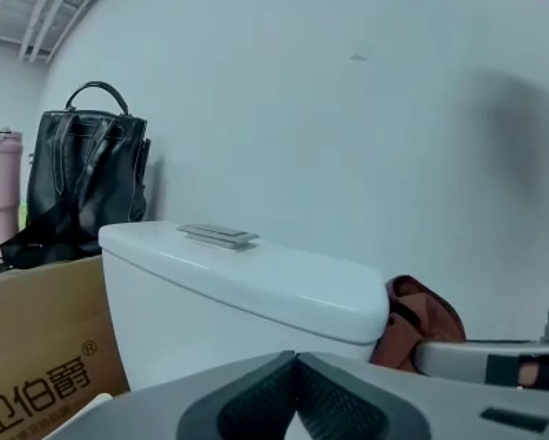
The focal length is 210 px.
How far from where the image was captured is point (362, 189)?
1.008 ft

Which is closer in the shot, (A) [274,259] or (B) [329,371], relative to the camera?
(B) [329,371]

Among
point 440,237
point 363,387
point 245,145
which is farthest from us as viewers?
point 245,145

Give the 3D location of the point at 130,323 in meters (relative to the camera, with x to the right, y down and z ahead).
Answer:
(-0.195, 0.129, 0.227)

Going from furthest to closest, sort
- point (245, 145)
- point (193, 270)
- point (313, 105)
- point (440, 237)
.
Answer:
point (245, 145) > point (313, 105) > point (440, 237) > point (193, 270)

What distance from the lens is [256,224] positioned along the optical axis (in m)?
0.385

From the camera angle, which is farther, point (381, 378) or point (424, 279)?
point (424, 279)

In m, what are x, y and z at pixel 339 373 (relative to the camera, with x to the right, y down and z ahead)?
(0.025, 0.061, 0.066)

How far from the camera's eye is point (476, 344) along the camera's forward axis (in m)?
0.076

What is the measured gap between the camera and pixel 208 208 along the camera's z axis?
1.420 ft

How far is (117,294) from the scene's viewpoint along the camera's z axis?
0.770ft

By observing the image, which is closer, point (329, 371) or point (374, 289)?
point (329, 371)

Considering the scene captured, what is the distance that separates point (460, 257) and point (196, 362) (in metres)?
0.380

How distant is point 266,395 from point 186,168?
478 mm

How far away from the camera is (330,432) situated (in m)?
0.056

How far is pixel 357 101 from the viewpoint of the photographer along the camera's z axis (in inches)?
12.16

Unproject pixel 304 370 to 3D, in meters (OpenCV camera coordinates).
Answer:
(0.013, 0.069, 0.079)

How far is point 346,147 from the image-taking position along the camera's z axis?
318 millimetres

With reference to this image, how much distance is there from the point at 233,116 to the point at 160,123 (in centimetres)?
24.1

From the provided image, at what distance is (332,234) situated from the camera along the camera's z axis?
0.327 m

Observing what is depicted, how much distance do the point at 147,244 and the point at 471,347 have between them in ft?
0.923

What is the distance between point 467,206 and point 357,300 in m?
0.273
